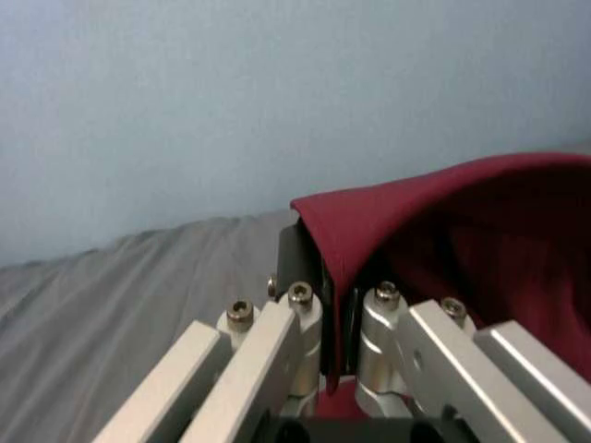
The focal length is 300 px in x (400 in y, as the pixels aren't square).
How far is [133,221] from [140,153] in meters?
0.10

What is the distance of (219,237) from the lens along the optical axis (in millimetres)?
466

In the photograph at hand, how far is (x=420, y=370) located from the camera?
74 mm

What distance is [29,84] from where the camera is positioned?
453 millimetres

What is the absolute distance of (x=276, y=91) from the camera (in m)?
0.46

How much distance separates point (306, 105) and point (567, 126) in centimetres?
43.3

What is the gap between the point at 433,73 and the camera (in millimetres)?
450

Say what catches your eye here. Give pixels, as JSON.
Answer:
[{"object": "red cloth", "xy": [433, 212]}]

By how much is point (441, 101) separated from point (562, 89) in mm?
191

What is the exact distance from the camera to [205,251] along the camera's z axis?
0.44 meters

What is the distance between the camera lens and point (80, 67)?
0.45 meters

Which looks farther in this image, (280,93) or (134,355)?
(280,93)

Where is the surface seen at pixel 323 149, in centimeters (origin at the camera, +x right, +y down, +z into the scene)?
(5.2, -9.3, 49.2)

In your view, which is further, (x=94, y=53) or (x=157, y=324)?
(x=94, y=53)

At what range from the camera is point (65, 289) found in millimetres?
445

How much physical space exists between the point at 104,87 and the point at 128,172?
10.6cm

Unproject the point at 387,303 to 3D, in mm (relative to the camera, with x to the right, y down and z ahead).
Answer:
(28, 18, 88)
